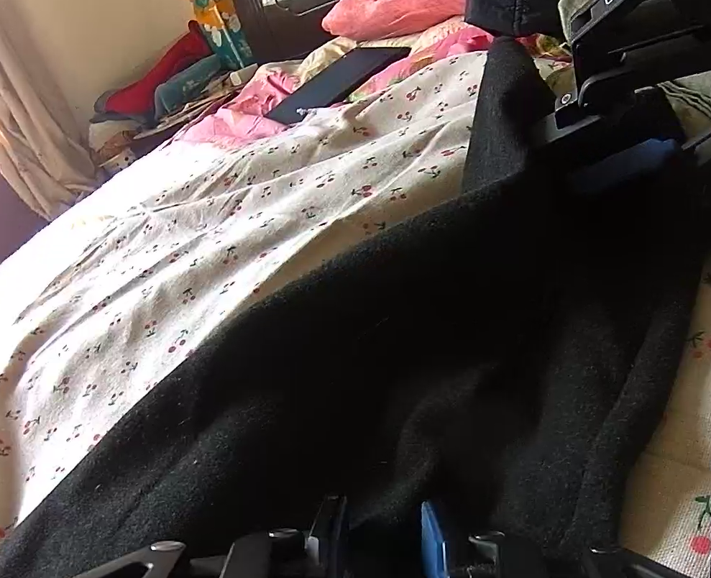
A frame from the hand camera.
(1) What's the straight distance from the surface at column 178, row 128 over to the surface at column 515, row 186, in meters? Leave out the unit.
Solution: 1.49
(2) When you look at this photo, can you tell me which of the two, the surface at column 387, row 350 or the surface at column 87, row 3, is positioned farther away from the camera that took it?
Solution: surface at column 87, row 3
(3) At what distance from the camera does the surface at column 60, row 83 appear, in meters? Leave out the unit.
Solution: 1.88
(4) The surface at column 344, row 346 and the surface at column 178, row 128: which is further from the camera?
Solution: surface at column 178, row 128
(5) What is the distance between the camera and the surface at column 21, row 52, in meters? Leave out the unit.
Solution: 1.71
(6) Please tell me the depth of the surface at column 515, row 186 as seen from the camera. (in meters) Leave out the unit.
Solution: 0.20
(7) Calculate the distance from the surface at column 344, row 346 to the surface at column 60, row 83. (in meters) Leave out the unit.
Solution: 2.26
